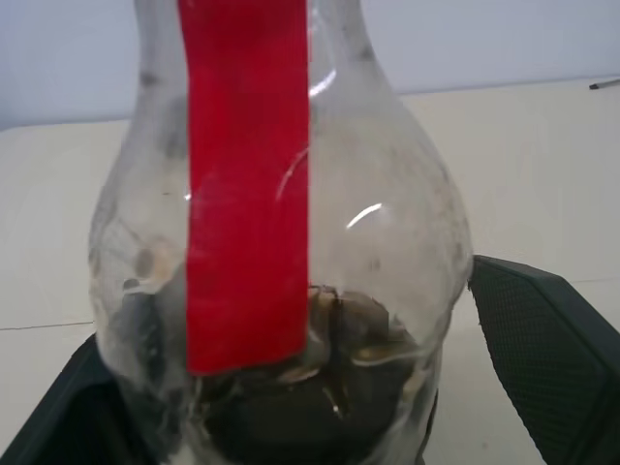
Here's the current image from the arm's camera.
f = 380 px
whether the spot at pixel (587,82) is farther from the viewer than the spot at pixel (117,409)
Yes.
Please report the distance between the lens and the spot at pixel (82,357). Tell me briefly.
Maybe 6.7 centimeters.
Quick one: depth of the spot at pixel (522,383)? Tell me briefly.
Close to 7.1 centimeters.
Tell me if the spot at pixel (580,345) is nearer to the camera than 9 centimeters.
Yes.
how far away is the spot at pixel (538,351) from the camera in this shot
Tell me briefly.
6.8 centimeters from the camera.
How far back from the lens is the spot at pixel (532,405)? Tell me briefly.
6.9 centimeters from the camera.
